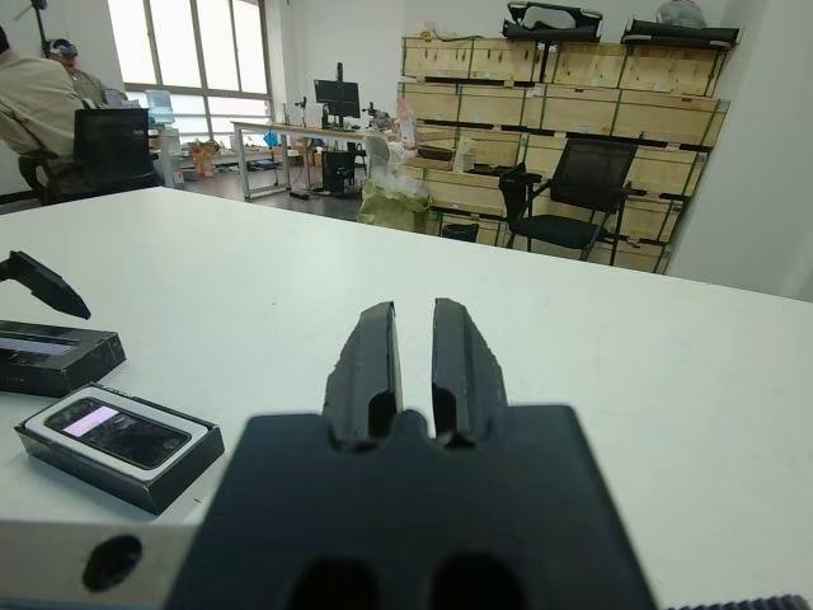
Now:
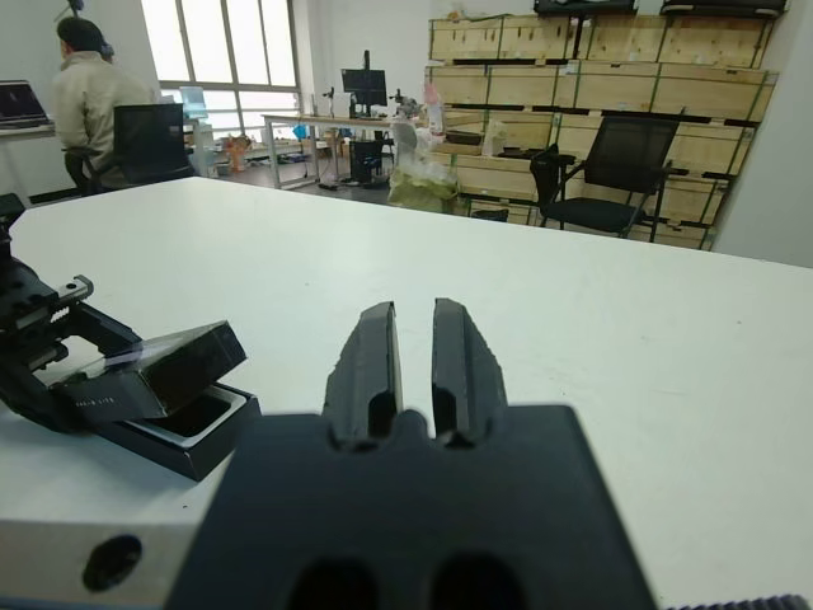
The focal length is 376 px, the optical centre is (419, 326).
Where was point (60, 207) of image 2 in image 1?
[14, 217]
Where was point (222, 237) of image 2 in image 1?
[187, 251]
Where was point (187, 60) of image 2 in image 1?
[154, 63]
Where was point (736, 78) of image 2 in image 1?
[690, 105]
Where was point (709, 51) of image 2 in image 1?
[666, 79]
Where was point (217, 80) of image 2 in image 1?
[186, 84]
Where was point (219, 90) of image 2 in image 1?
[187, 95]
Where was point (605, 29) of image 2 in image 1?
[569, 55]
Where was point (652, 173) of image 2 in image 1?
[613, 193]
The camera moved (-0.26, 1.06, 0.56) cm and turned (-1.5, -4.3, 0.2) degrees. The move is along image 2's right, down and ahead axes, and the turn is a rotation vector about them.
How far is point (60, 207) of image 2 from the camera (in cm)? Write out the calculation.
Same point in image 1: (14, 217)
Lens distortion: too large to triangulate
Estimated depth ≈ 67.2 cm
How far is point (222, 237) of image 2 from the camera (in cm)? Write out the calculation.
Same point in image 1: (187, 251)
Lens distortion: small
Corrected for the turn = (187, 251) rotated by (1.5, 4.3, -0.2) degrees = (223, 245)
Parallax in y = 245 - 237 = 8 px, too small to triangulate
Estimated depth ≈ 55.1 cm
